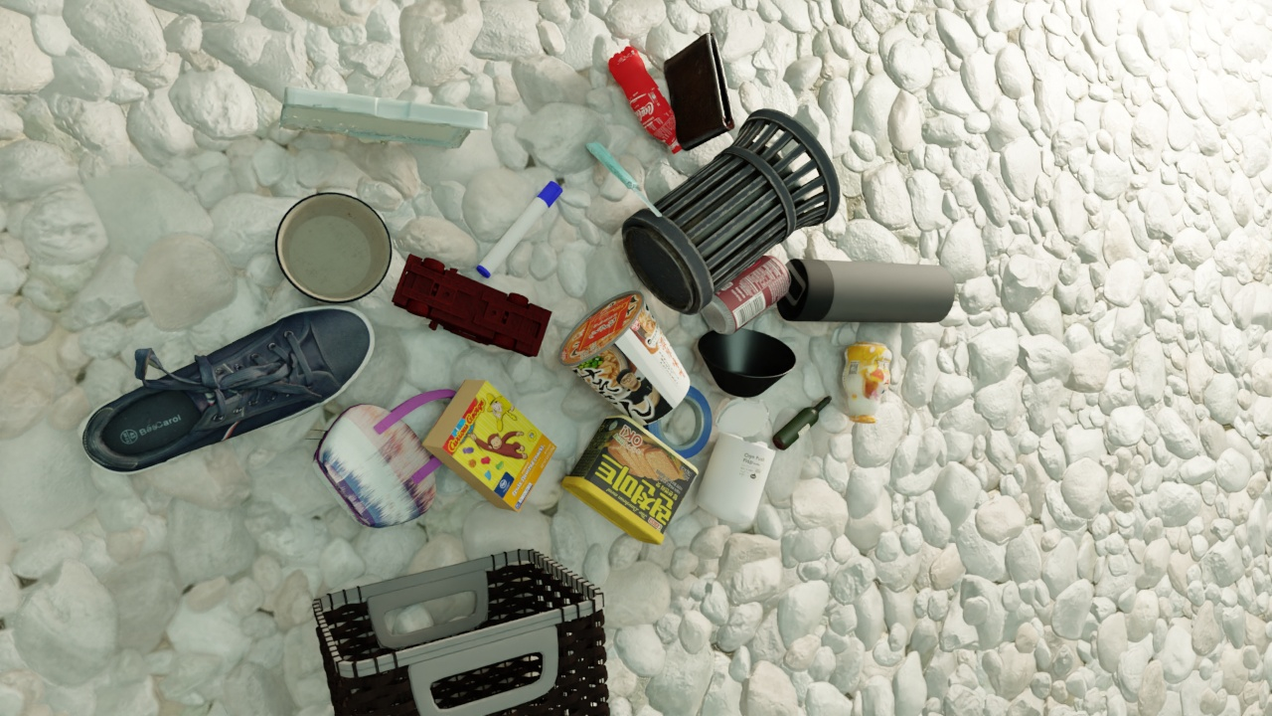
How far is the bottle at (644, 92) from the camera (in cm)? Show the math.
Opposite edges: (619, 51), (678, 151)
Physical span ≈ 14.5 cm
Span in pixels = √((678 - 619)² + (151 - 51)²) = 116 px
Focal length ≈ 910 px
Depth = focal length × physical span / span in pixels = 910 × 14.5 / 116 = 113.8 cm
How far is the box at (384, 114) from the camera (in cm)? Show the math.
Opposite edges: (283, 104), (486, 129)
Physical span ≈ 21.5 cm
Span in pixels = √((486 - 283)² + (129 - 104)²) = 205 px
Depth = focal length × physical span / span in pixels = 910 × 21.5 / 205 = 95.4 cm
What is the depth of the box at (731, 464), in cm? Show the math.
Opposite edges: (756, 400), (723, 522)
Physical span ≈ 15.8 cm
Span in pixels = √((756 - 723)² + (522 - 400)²) = 126 px
Depth = focal length × physical span / span in pixels = 910 × 15.8 / 126 = 114.1 cm
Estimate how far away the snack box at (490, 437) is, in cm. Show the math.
Opposite edges: (446, 406), (537, 480)
Physical span ≈ 13.0 cm
Span in pixels = √((537 - 446)² + (480 - 406)²) = 117 px
Depth = focal length × physical span / span in pixels = 910 × 13.0 / 117 = 101.1 cm
